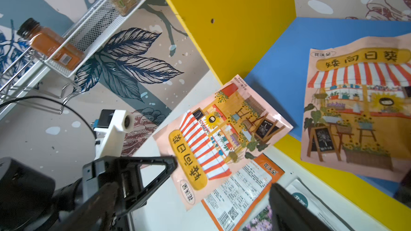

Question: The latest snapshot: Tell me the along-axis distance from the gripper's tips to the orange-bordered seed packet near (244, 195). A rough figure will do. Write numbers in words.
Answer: One hundred forty-six millimetres

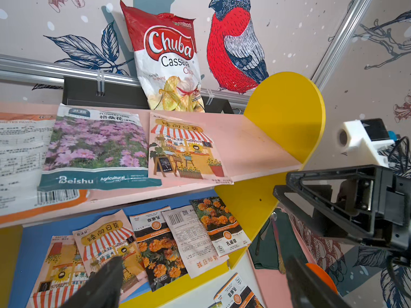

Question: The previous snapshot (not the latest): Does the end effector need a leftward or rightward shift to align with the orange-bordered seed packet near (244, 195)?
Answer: Right

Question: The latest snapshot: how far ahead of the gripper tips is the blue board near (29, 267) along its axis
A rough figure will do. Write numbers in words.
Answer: One hundred fifty-three millimetres

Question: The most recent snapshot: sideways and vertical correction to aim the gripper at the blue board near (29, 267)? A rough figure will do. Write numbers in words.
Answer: Left by three hundred twenty-one millimetres, down by two hundred thirty millimetres

